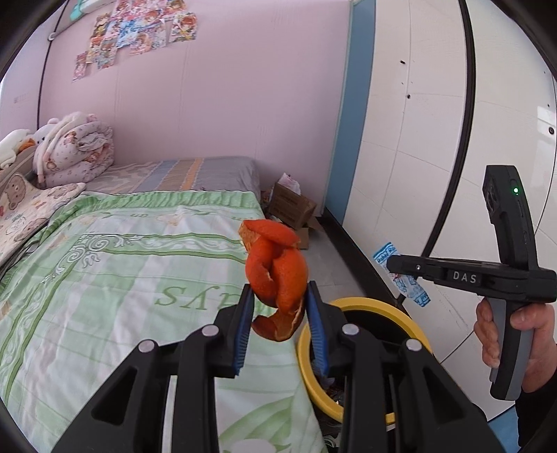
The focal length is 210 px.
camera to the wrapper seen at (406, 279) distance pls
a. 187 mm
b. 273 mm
a
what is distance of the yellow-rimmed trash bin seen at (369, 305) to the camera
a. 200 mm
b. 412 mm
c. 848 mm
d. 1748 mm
b
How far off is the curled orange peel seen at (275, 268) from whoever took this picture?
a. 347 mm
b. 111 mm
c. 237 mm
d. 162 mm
b
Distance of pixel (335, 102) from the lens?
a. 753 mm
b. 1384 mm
b
